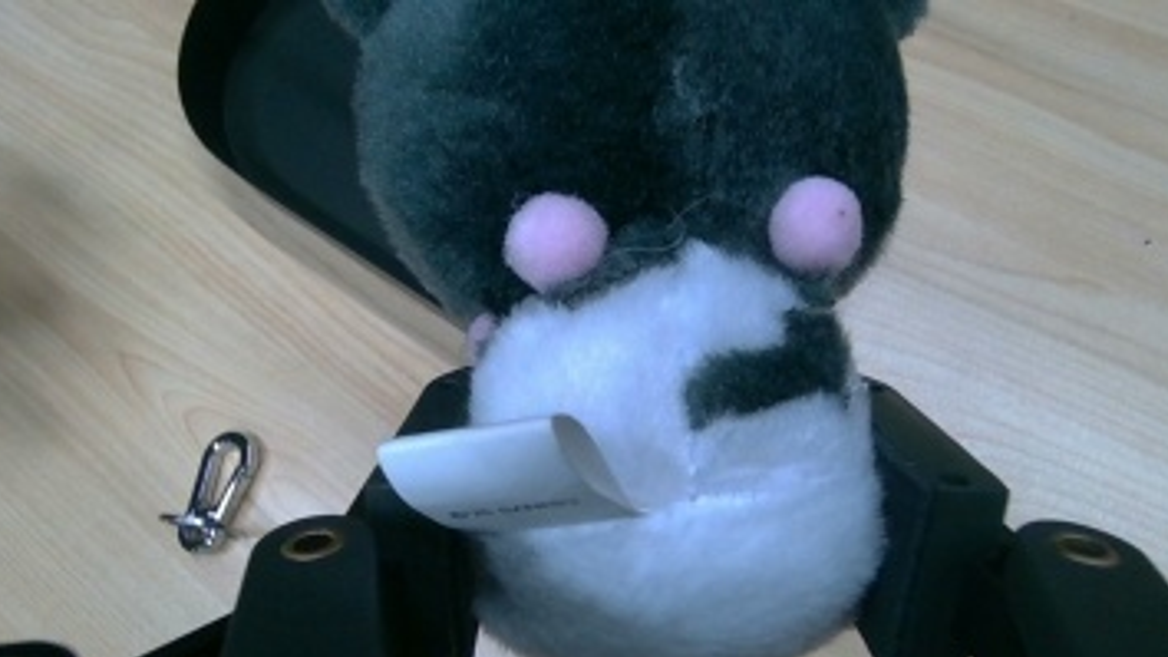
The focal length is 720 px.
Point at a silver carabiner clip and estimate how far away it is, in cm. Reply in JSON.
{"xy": [202, 526], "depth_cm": 27.1}
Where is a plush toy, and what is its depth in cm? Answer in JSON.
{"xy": [635, 153], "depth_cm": 7.1}
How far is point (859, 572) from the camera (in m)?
0.079
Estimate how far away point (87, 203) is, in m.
0.336
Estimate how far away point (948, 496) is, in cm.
7.3
